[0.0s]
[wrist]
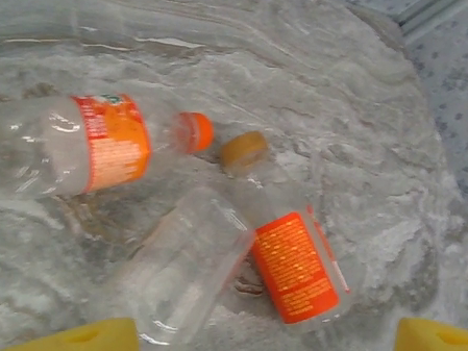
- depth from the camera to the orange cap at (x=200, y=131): 31.2 cm.
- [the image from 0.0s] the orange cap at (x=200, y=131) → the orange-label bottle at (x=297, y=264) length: 12.3 cm.
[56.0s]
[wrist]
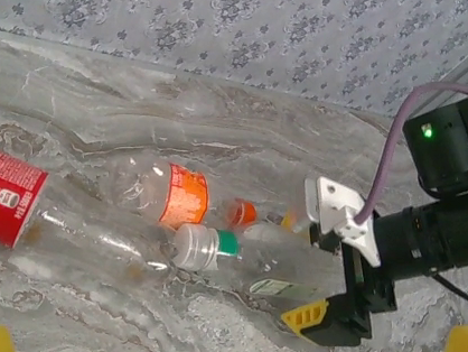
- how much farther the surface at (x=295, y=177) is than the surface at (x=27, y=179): 27.3 cm.
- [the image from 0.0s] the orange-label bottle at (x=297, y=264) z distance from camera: 29.8 cm.
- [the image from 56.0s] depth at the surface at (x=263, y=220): 49.7 cm.
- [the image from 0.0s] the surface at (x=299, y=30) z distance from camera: 49.2 cm.
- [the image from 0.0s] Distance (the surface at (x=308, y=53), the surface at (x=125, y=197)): 30.0 cm.
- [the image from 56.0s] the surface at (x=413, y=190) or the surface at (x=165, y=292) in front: The surface at (x=165, y=292).
